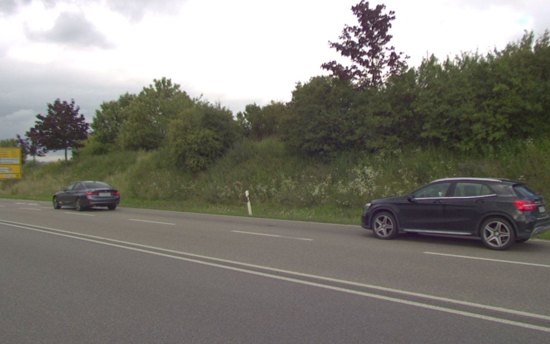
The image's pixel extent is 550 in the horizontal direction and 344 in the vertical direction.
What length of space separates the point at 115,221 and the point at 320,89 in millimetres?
11910

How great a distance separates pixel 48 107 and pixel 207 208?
118 feet

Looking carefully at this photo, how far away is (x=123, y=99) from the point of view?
60.6 metres

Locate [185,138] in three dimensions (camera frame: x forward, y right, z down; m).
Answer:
(30.09, -5.92, -2.17)

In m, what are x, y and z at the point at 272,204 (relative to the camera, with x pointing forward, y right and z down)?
(21.90, -0.12, 1.52)

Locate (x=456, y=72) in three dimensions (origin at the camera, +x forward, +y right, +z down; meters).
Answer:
(17.77, 7.27, -3.85)

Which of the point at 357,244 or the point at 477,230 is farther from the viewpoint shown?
the point at 357,244

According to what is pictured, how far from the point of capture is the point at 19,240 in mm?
11549

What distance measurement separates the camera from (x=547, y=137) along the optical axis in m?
16.9

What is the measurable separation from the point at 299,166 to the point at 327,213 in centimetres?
566

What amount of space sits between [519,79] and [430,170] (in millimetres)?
4612

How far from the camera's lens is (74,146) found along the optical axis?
53338 mm

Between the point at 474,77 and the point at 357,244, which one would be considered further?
the point at 474,77

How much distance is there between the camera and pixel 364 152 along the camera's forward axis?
70.8ft

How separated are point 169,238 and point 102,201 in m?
11.0

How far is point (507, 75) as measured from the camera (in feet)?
56.8

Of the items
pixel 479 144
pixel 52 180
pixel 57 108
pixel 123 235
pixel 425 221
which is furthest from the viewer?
pixel 57 108

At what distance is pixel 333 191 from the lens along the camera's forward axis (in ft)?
65.7

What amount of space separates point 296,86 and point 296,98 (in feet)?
7.11

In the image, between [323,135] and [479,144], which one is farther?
[323,135]

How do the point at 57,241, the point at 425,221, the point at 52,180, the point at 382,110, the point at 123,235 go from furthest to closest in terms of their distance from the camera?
the point at 52,180, the point at 382,110, the point at 123,235, the point at 57,241, the point at 425,221

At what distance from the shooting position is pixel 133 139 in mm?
47452

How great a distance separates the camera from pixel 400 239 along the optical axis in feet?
35.6
